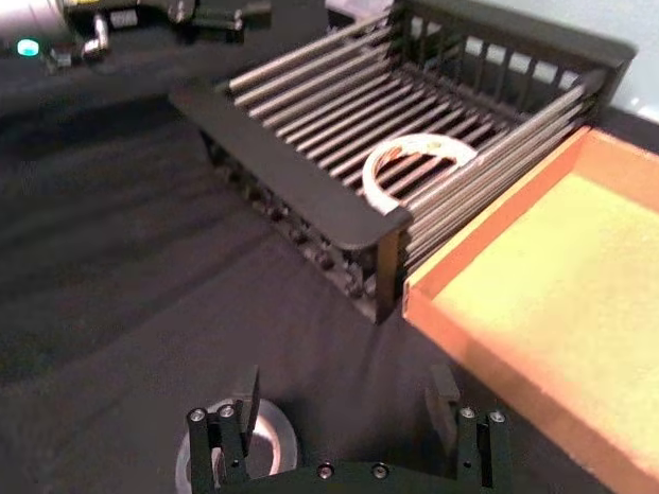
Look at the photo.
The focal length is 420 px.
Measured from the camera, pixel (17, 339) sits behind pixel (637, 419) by 0.07 meters.
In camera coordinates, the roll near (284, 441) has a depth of 0.20 meters.
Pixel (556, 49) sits 0.30 meters from the camera.
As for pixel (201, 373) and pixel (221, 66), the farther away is pixel (221, 66).
